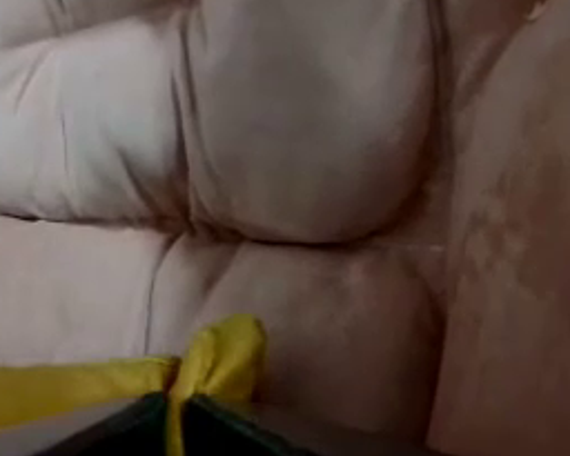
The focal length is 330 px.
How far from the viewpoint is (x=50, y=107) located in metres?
0.187

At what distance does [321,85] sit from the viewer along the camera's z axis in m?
0.144

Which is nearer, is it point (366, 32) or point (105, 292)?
point (366, 32)

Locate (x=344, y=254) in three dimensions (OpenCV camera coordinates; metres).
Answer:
(0.030, 0.014, 0.178)

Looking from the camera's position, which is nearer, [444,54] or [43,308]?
[444,54]

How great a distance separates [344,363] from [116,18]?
241mm

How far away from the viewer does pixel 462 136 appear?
0.428ft

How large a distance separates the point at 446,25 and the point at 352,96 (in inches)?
1.85

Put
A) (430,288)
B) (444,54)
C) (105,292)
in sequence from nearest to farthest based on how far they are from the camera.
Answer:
(444,54)
(430,288)
(105,292)

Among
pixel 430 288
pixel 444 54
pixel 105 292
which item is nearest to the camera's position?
pixel 444 54

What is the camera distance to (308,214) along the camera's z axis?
175 millimetres

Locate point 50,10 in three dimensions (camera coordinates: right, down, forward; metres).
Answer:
(-0.151, -0.157, 0.170)

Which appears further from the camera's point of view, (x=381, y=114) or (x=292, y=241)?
(x=292, y=241)

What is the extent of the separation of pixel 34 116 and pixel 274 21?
0.178 metres

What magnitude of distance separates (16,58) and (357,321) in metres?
0.281

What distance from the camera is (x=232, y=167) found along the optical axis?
176 millimetres

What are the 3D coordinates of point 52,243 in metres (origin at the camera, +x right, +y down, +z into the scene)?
(-0.169, 0.011, 0.207)

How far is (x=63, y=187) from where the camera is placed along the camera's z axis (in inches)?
8.01

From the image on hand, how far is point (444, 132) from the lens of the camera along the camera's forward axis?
0.474 feet

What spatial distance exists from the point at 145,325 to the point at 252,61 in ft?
0.517

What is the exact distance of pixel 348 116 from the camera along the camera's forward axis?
14.4 centimetres

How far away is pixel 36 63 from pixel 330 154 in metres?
0.213

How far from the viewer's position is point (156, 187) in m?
0.200
